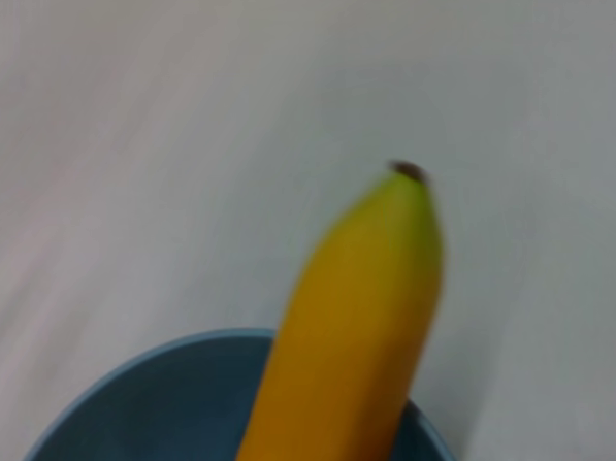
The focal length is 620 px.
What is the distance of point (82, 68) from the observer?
1.372 ft

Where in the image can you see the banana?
(356,340)

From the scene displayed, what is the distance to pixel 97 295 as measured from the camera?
315mm

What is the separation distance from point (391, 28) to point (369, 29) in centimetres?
1.3

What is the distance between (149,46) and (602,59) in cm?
26.9

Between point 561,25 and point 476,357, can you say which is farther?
point 561,25

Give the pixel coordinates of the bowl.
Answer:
(140,412)

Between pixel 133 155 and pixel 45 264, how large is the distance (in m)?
0.077

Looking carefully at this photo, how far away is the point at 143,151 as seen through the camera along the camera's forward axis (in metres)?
0.360

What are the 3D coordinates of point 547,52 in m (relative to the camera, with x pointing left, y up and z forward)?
(-0.118, 0.088, 0.309)

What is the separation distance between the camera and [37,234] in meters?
0.350

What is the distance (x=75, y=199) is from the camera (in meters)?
0.356

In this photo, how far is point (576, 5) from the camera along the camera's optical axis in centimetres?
31.9

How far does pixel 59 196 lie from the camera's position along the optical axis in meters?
0.361

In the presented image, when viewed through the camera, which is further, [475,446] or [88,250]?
[88,250]

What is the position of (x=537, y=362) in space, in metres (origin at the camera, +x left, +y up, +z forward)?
(-0.086, -0.050, 0.234)

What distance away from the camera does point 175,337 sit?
289 mm

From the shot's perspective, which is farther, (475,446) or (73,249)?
(73,249)

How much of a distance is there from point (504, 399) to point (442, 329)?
36 mm
